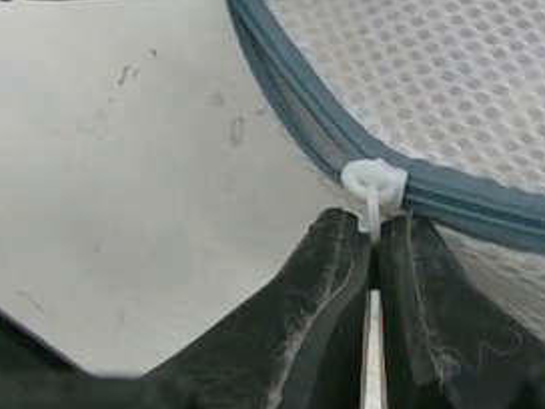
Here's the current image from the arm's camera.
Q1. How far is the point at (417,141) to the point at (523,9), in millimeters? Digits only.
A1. 37

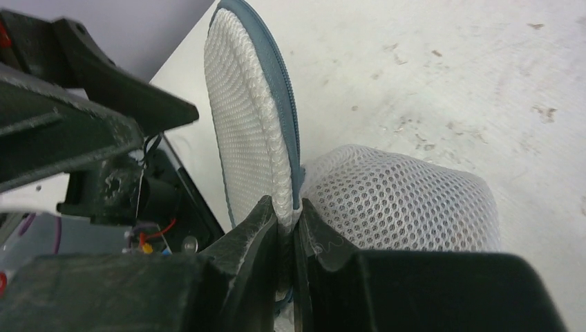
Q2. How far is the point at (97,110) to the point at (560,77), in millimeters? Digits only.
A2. 381

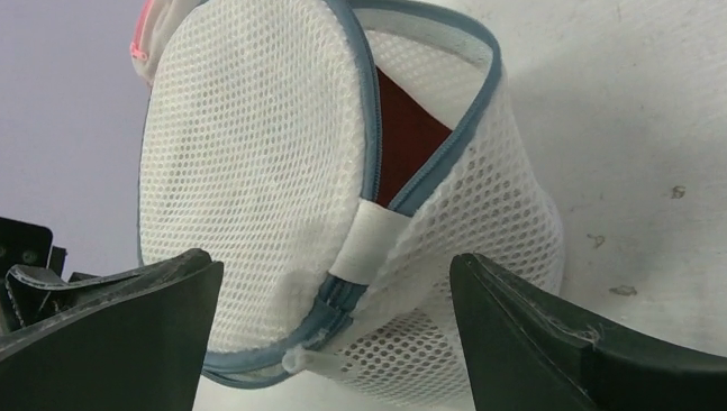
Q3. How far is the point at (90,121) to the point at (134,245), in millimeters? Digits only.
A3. 189

